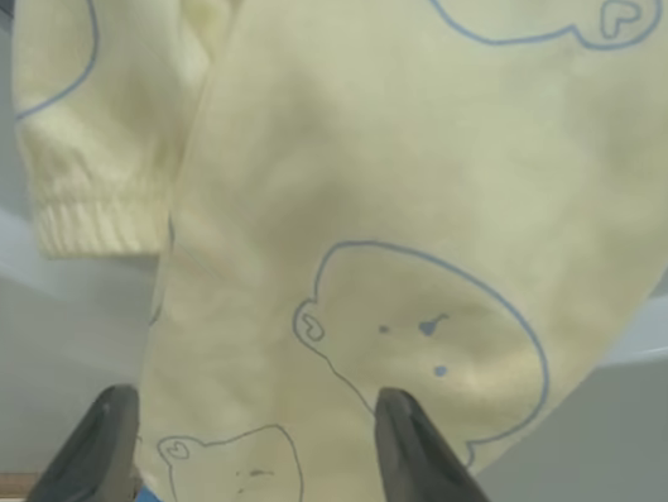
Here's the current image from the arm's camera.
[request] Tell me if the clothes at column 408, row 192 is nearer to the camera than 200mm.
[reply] yes
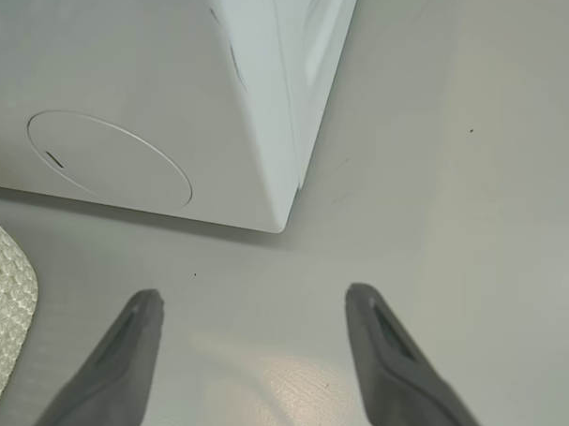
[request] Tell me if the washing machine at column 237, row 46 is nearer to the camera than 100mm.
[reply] no
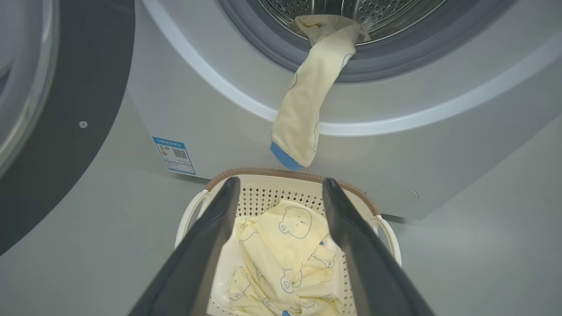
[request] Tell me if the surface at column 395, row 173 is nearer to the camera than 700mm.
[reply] yes
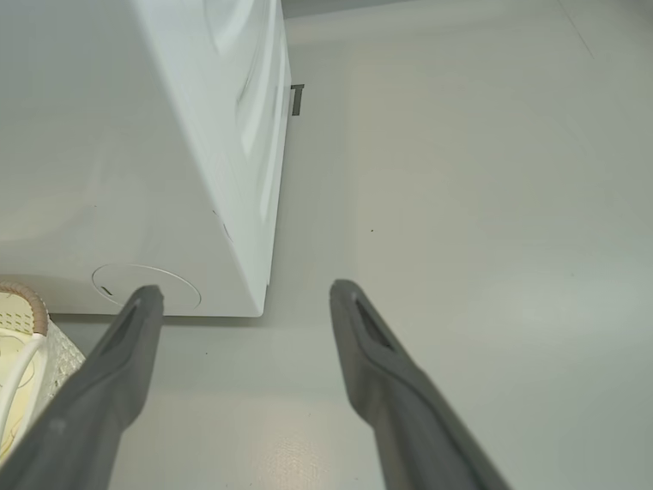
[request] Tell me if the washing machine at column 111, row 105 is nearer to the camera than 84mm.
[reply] no
